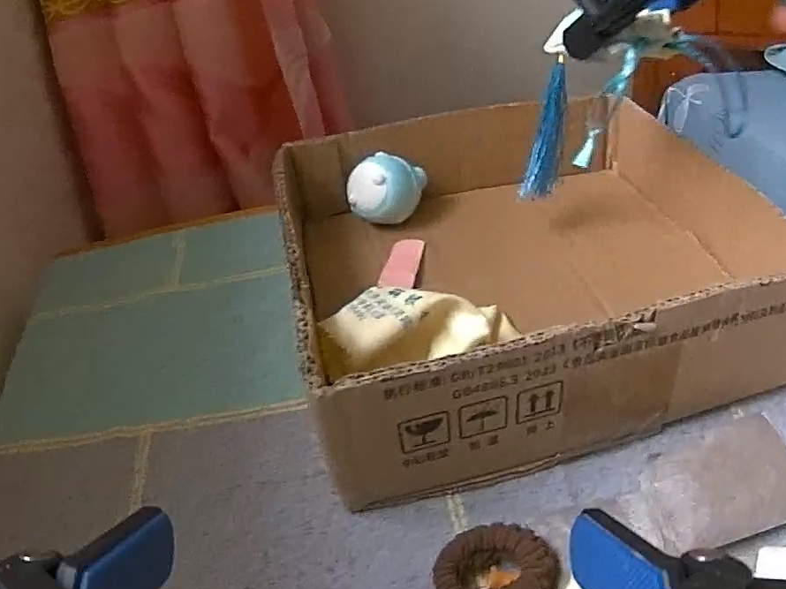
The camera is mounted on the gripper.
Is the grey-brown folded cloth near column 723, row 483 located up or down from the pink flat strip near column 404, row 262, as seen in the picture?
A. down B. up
A
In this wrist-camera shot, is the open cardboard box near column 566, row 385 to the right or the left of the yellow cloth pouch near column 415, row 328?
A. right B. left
A
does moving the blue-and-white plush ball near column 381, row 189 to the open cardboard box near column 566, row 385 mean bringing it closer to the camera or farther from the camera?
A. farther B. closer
B
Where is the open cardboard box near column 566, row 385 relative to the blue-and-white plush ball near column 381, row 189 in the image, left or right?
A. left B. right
B
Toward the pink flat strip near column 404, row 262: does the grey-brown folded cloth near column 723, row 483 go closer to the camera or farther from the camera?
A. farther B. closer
A
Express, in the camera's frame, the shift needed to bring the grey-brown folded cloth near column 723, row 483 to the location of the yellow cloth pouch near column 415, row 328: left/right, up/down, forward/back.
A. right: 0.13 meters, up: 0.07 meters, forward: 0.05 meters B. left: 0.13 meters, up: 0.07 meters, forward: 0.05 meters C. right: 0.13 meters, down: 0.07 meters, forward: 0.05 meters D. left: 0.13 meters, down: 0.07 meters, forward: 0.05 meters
B
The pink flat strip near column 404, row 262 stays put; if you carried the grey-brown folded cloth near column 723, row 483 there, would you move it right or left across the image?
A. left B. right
A
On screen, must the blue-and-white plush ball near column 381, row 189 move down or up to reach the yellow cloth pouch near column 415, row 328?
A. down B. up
A
